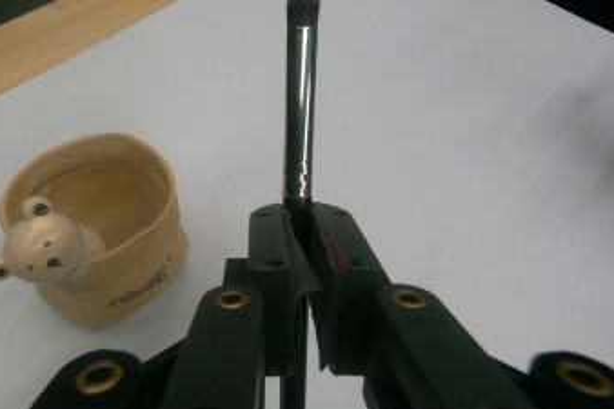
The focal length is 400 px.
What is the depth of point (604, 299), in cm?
26.6
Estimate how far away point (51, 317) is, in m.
0.226
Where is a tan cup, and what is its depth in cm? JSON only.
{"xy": [104, 179], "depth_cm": 22.0}
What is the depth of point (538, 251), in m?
0.278
